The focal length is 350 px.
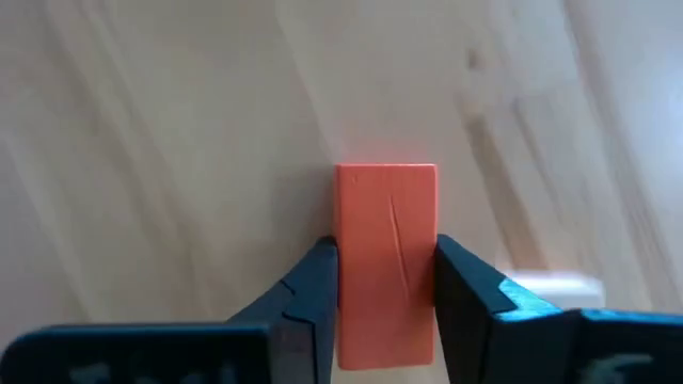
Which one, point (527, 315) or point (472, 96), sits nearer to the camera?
point (527, 315)

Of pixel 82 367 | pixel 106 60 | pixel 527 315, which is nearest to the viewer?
pixel 82 367

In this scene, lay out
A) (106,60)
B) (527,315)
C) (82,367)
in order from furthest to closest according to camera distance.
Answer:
(106,60) → (527,315) → (82,367)

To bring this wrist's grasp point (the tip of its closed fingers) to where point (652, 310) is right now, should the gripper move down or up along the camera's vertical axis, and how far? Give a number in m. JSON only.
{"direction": "down", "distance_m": 0.024}

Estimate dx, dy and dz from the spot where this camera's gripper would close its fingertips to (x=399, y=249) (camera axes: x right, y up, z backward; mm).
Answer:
(3, 3, 16)

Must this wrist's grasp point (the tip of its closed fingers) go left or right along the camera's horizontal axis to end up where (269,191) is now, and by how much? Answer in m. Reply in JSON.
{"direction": "left", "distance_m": 0.035}

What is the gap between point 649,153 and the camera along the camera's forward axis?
0.117 m

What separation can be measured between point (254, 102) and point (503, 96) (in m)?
0.079

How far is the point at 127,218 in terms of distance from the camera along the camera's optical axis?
0.348 ft

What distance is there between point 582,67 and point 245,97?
10.9 cm

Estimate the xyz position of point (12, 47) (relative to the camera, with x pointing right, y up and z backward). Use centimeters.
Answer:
(-9.7, 4.2, -9.9)

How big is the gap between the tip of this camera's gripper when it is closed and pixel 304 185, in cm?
3.2

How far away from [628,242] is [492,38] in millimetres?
85

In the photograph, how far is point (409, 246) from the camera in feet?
0.306

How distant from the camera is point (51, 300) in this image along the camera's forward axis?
107 millimetres

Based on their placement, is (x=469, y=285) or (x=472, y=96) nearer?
(x=469, y=285)

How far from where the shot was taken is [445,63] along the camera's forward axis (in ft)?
0.358

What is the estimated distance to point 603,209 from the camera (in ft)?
0.387

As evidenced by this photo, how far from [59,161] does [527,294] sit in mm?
131

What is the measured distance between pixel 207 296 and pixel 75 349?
78 millimetres

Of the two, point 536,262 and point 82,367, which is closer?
point 82,367

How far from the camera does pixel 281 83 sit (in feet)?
0.348

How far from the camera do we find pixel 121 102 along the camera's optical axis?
10.3 centimetres

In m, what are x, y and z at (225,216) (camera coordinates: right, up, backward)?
(-0.038, -0.007, -0.108)

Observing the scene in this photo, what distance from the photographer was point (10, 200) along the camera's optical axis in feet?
0.338

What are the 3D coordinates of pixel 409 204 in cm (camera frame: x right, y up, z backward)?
(1.6, -0.3, -9.3)

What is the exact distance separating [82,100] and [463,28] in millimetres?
118
